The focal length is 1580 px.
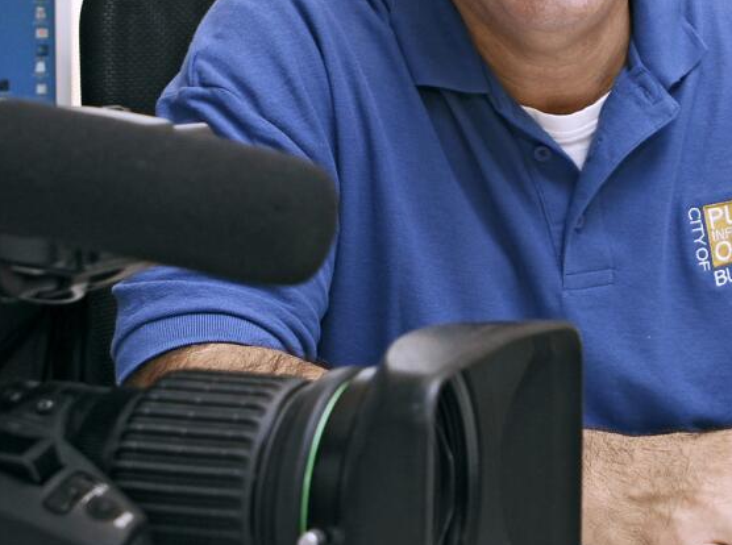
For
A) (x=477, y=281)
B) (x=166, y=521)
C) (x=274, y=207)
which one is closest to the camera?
(x=274, y=207)

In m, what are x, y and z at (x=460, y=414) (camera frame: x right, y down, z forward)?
(0.03, 0.05, 0.55)

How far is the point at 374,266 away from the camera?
1.17m

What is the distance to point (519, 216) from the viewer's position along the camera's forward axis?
1146 millimetres

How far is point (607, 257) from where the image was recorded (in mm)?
1146

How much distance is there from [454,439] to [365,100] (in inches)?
25.0

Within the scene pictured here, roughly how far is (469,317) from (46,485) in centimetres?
63

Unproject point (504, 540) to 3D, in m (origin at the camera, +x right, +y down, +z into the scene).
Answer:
(0.05, 0.10, 0.60)

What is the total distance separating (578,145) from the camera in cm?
119

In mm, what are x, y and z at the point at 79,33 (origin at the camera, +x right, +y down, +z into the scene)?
(-254, -212, 1414)

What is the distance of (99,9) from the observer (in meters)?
1.39

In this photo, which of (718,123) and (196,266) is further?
(718,123)

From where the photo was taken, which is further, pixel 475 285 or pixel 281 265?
pixel 475 285

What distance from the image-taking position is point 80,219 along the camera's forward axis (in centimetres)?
47

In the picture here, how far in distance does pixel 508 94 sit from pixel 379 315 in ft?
0.64

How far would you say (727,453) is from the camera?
2.78ft

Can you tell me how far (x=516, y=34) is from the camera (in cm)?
116

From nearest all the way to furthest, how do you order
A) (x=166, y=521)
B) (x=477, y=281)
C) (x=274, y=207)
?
(x=274, y=207) < (x=166, y=521) < (x=477, y=281)

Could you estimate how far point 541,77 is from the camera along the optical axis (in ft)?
3.89

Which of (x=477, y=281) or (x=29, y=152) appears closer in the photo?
(x=29, y=152)

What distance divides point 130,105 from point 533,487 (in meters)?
0.87

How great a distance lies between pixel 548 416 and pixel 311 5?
665 mm

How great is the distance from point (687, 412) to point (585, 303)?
116mm
